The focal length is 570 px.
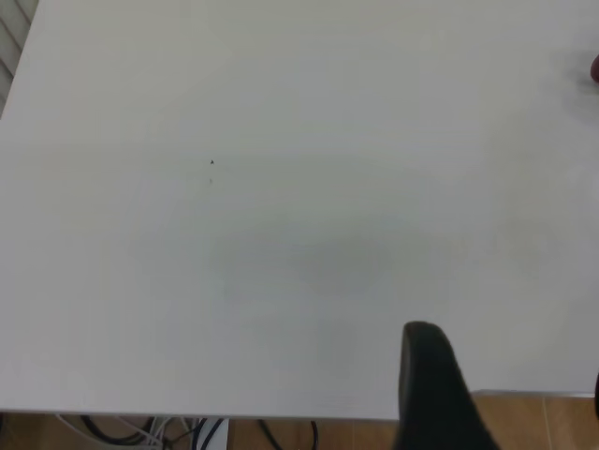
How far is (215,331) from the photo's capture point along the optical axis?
48.7 cm

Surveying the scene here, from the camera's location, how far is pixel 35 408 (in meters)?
0.46

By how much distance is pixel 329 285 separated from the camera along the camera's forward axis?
50.3cm

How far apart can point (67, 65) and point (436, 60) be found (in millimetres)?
397

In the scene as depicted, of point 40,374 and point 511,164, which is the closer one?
point 40,374

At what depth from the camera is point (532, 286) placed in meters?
0.50

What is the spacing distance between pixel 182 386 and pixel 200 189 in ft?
0.61

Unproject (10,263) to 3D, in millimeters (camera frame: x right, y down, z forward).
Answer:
(-265, 29, 520)

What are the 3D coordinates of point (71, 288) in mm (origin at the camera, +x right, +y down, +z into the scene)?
(-206, 50, 508)

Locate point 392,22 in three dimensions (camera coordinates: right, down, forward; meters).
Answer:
(0.097, -0.233, 0.644)

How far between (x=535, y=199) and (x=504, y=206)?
3.0cm

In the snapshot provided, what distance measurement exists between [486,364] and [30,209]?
0.43m

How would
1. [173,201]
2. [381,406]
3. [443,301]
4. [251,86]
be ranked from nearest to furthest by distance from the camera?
1. [381,406]
2. [443,301]
3. [173,201]
4. [251,86]

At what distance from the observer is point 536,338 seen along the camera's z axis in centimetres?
47.8

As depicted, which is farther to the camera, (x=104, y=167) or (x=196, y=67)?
(x=196, y=67)

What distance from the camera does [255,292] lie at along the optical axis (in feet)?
1.65

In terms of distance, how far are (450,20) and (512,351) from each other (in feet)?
1.23

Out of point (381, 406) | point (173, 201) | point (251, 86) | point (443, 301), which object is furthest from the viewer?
point (251, 86)

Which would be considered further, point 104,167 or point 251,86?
point 251,86

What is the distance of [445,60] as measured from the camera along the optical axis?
617 millimetres

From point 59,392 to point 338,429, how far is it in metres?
0.79

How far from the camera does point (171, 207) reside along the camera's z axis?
542 mm

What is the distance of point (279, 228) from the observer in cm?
53.0
